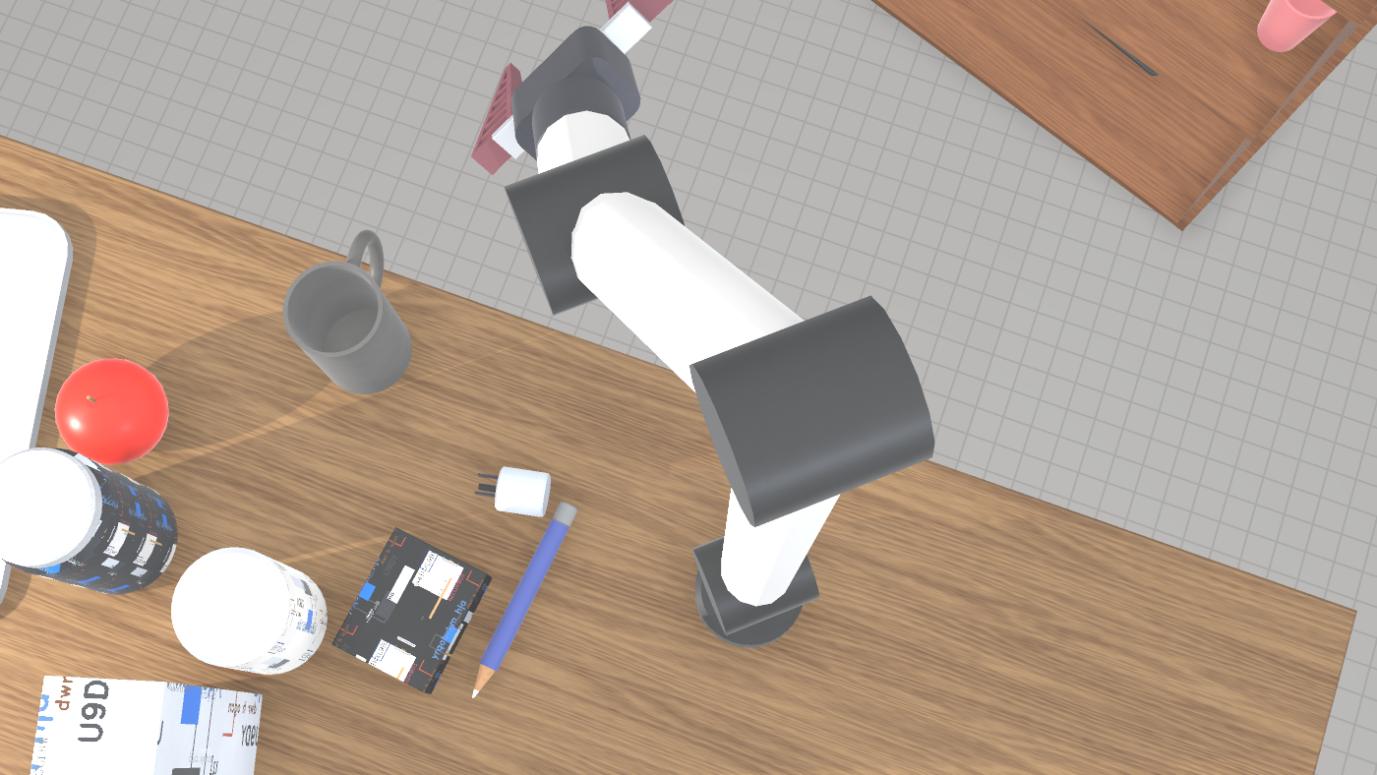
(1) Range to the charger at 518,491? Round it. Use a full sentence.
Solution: The photo places the charger at 518,491 at a depth of 42 inches.
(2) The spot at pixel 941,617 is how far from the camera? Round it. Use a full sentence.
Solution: The estimated depth of the spot at pixel 941,617 from the camera is 42 inches.
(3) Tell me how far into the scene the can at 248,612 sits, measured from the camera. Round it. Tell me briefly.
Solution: The depth of the can at 248,612 is 38 inches.
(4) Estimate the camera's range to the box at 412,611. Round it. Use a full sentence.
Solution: Relative to the camera, the box at 412,611 sits at a depth of 41 inches.
